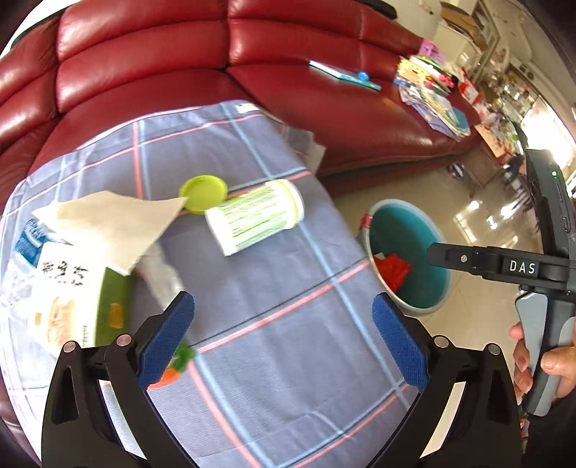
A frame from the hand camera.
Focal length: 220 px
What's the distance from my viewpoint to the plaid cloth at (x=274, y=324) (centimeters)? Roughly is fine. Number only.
20
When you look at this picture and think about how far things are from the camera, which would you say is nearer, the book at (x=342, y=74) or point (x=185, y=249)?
point (x=185, y=249)
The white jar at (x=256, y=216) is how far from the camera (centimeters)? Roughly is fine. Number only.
20
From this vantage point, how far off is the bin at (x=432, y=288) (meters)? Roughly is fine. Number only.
0.38
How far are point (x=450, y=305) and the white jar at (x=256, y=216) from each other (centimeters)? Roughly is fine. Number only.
111
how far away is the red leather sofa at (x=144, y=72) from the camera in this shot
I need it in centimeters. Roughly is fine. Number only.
51
